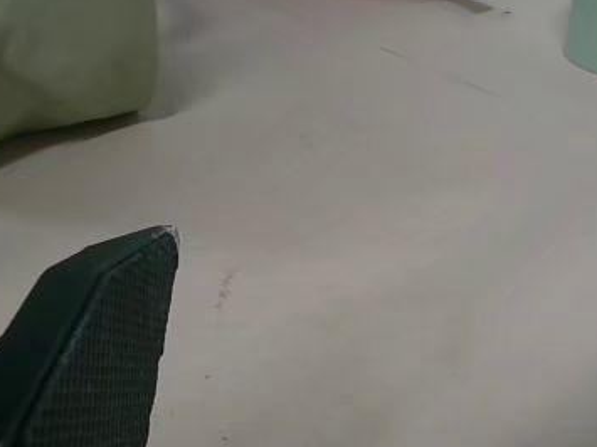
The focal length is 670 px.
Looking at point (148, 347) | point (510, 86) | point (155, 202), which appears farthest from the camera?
point (510, 86)

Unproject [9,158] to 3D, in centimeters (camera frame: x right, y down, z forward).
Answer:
(-11.7, -2.7, 27.6)

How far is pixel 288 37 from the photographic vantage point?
375 millimetres

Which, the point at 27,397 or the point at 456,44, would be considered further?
the point at 456,44

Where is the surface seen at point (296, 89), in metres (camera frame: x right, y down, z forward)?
(0.000, -0.066, 0.326)

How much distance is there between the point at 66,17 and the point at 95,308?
0.207 metres

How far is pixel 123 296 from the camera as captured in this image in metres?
0.082

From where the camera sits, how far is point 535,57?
36.3cm

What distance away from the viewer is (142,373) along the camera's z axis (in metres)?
0.087

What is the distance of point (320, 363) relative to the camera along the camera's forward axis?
0.197 metres

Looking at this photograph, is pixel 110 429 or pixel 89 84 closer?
pixel 110 429

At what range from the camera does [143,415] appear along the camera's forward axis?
8.8 centimetres

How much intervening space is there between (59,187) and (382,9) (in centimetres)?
23.8

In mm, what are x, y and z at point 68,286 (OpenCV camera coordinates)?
(-26, 7, 77)

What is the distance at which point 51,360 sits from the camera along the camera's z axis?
66 millimetres

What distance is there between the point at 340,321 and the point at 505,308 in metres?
0.054

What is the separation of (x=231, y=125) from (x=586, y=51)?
20.0cm

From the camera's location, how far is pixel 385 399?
18.7cm

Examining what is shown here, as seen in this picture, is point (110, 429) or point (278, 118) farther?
point (278, 118)

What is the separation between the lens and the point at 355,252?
23.4 centimetres

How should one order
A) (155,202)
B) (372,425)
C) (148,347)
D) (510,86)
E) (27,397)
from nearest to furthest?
(27,397) → (148,347) → (372,425) → (155,202) → (510,86)

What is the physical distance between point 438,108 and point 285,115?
0.075m
